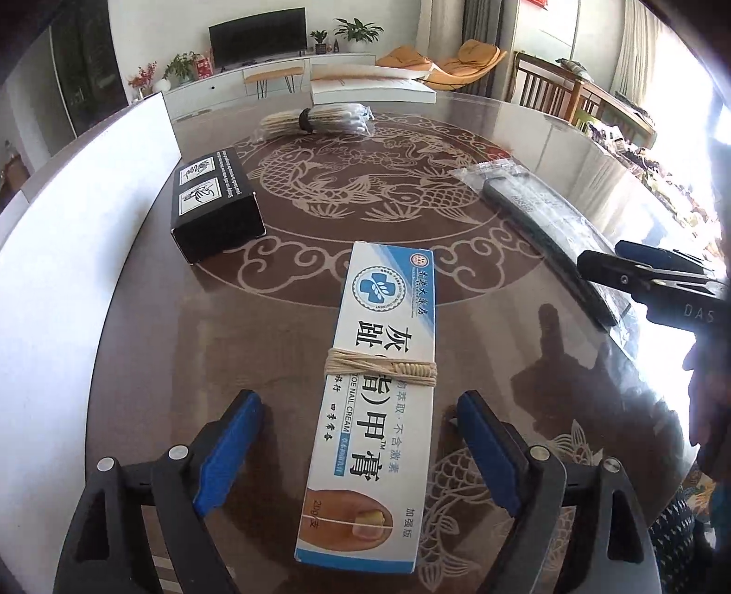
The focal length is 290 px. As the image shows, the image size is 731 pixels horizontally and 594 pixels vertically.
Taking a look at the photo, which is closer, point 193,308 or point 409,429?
point 409,429

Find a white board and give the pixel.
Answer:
[63, 275]

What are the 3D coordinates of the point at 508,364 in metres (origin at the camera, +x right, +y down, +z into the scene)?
(0.077, 0.035, 0.137)

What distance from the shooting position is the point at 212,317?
149 mm

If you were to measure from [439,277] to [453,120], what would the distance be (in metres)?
0.33

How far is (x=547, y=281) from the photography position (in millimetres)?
174

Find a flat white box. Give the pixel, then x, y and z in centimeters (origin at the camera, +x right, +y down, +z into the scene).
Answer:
(373, 87), at (1.7, -35.3, 38.6)

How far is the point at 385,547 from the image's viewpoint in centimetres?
7.0

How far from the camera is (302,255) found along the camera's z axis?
0.582 feet

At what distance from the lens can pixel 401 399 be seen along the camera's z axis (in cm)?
10.3

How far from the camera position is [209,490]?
5.9 cm

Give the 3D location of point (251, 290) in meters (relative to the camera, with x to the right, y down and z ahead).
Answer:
(-0.067, -0.005, 0.161)

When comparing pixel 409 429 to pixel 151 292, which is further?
pixel 151 292

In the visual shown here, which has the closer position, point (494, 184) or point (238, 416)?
point (238, 416)

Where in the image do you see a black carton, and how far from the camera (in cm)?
[216,205], 15.6 cm

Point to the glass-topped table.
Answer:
(503, 344)

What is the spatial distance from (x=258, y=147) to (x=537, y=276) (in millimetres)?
311

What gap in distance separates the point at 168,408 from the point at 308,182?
0.20 metres

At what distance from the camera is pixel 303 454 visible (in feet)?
0.36

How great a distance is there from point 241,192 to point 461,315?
15.4cm

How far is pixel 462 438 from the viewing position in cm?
11.4
